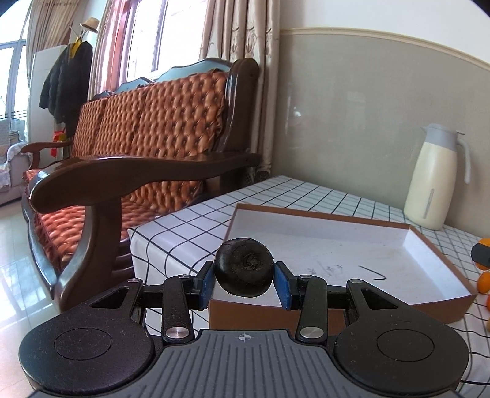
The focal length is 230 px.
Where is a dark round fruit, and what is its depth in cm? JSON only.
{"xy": [244, 263], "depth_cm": 14.2}
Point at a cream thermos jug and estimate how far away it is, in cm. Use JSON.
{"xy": [431, 189], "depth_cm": 43.4}
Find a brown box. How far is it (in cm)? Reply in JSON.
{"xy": [348, 239], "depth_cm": 37.0}
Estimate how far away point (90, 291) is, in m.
0.379
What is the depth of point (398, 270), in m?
0.293
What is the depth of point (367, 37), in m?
0.506
